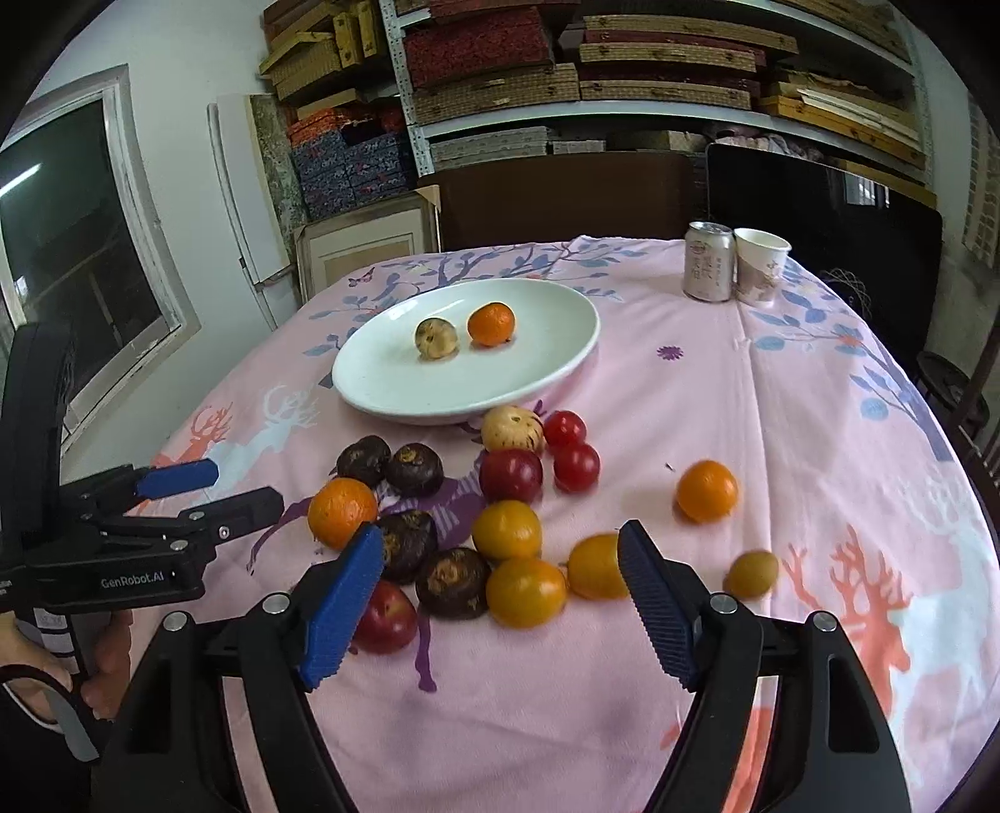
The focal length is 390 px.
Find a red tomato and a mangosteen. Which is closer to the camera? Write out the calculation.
Red tomato: at (578, 464), depth ≈ 22.7 cm
Mangosteen: at (453, 577), depth ≈ 18.6 cm
Compare the depths: 18.6 < 22.7
Closer: mangosteen
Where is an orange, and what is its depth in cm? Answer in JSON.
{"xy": [345, 503], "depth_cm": 21.0}
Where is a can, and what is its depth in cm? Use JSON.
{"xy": [710, 244], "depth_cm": 35.7}
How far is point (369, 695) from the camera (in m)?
0.15
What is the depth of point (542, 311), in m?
0.40
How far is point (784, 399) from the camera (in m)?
0.26
